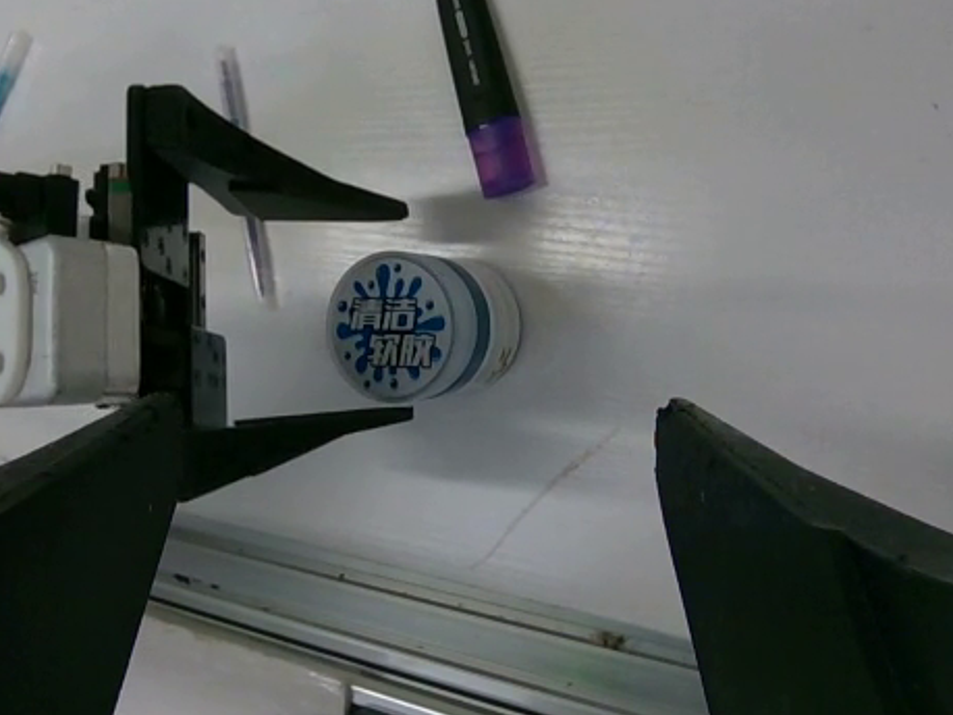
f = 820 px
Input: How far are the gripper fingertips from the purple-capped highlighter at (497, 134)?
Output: From the fingertips, the distance to the purple-capped highlighter at (497, 134) comes to 25.4 centimeters.
